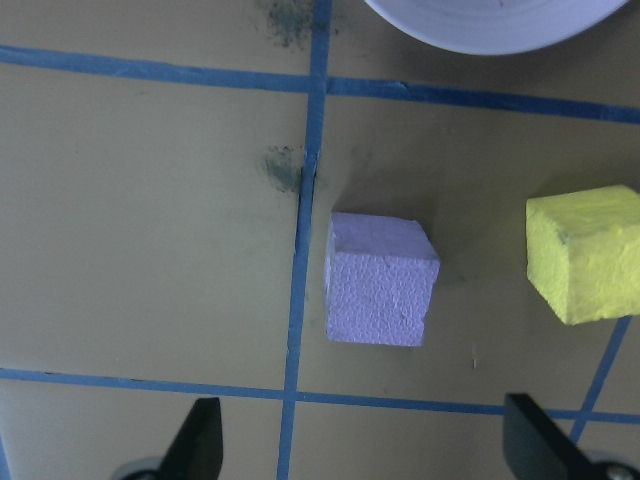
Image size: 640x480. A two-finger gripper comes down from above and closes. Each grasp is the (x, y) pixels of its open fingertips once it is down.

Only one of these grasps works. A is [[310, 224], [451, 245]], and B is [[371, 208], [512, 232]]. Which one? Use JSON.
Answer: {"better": "A", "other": "slips"}

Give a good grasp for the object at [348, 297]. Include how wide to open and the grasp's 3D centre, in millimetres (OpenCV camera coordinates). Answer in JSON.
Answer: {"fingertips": [[312, 269], [434, 296]], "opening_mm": 79, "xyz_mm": [30, 29, 289]}

